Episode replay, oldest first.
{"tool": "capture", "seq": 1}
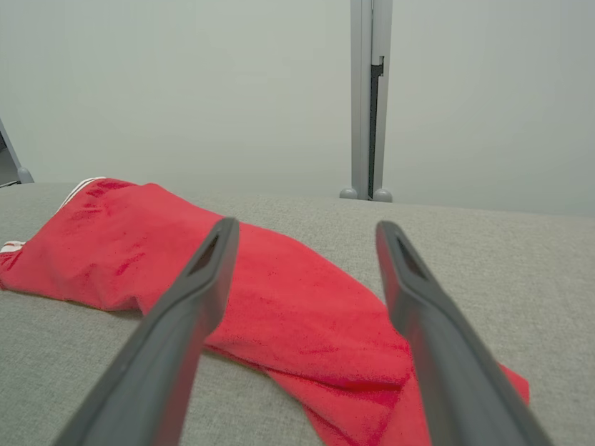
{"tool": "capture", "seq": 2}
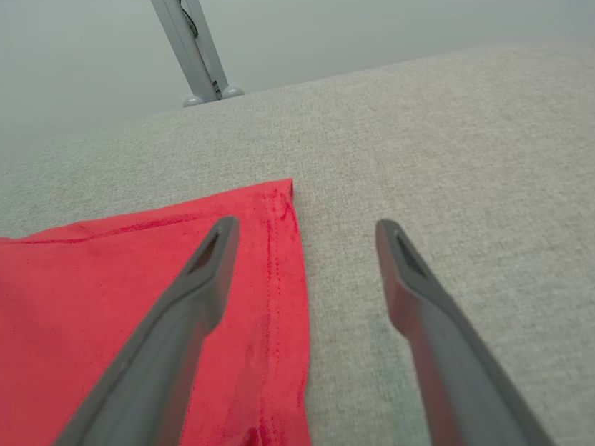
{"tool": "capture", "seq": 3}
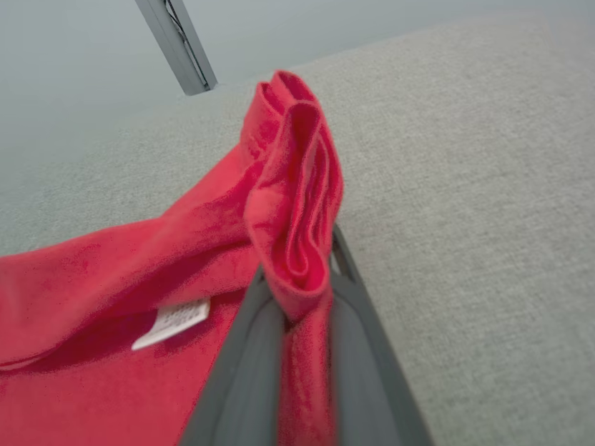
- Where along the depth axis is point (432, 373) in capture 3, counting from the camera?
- Approximately 12.5 cm
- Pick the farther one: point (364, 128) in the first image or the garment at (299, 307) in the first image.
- Point (364, 128) in the first image
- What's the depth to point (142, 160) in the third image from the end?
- Approximately 88.2 cm
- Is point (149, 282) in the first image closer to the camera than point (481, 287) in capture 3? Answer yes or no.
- No
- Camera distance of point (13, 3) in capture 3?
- Approximately 50.8 cm
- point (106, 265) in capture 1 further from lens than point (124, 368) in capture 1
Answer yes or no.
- Yes
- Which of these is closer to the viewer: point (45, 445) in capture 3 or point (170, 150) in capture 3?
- Point (45, 445) in capture 3
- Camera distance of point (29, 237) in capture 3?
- Approximately 23.4 cm
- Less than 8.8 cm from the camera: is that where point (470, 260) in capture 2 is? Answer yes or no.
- No
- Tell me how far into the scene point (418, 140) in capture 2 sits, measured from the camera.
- Approximately 21.6 cm
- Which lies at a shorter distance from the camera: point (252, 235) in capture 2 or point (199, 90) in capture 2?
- Point (252, 235) in capture 2
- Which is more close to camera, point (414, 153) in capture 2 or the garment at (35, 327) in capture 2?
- The garment at (35, 327) in capture 2
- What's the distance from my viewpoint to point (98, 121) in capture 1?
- Approximately 86.4 cm
